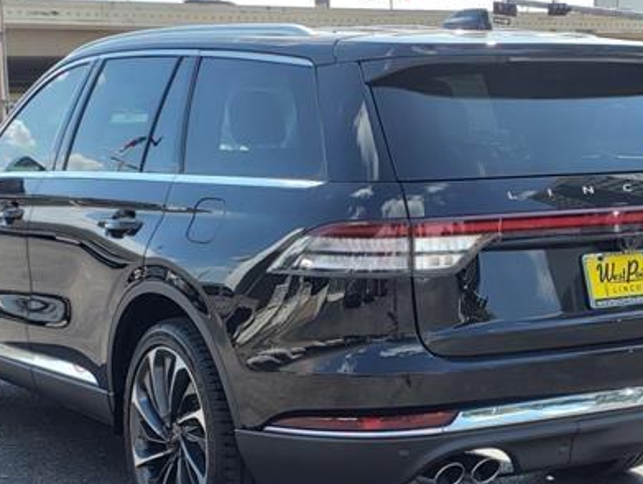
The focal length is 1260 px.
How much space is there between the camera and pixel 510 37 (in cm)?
433

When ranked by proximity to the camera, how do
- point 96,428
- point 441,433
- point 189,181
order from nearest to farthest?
point 441,433, point 189,181, point 96,428

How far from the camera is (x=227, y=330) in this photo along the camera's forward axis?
13.2 feet

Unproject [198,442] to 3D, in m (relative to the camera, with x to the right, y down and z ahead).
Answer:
(-0.43, 0.70, 4.38)

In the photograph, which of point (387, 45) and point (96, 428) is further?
point (96, 428)

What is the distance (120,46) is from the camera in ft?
17.5

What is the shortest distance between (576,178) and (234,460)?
56.3 inches

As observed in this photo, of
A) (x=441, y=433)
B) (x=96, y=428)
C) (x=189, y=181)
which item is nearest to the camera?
(x=441, y=433)

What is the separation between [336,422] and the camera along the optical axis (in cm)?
374

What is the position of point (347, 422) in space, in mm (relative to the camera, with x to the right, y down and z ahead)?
(78, 535, 3723)

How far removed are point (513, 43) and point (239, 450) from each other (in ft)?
5.26

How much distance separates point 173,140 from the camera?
470cm

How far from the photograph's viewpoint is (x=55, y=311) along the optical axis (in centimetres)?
535

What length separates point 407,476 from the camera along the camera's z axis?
3690 millimetres

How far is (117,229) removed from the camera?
15.6 ft

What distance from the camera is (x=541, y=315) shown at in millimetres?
3797

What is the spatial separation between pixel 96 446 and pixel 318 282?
2.78 metres

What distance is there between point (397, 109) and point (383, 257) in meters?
0.52

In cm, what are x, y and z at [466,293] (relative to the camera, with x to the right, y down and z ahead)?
(43, 15, 371)

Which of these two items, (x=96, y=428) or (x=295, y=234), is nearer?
(x=295, y=234)

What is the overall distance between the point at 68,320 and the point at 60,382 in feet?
0.98

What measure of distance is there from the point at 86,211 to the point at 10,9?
49.7m
